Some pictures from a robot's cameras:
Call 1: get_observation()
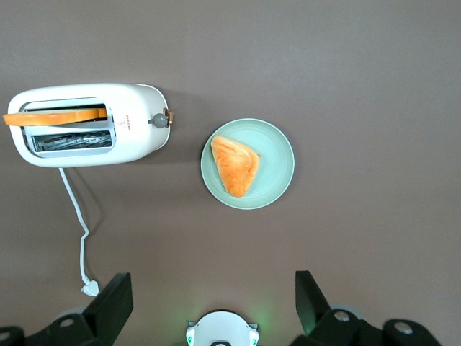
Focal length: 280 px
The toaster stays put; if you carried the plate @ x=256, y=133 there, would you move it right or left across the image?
Left
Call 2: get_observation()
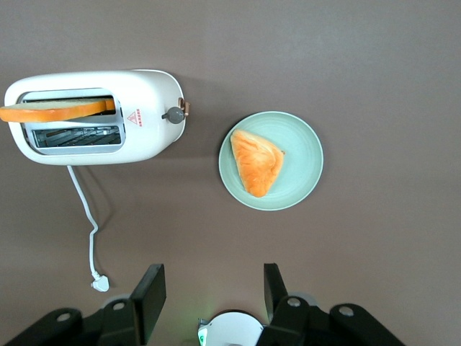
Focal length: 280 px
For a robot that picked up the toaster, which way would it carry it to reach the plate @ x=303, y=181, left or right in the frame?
Right
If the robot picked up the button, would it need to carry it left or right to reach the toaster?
Left
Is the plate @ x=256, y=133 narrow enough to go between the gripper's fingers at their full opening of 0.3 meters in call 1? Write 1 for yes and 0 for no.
1
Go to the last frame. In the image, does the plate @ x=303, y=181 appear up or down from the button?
Down
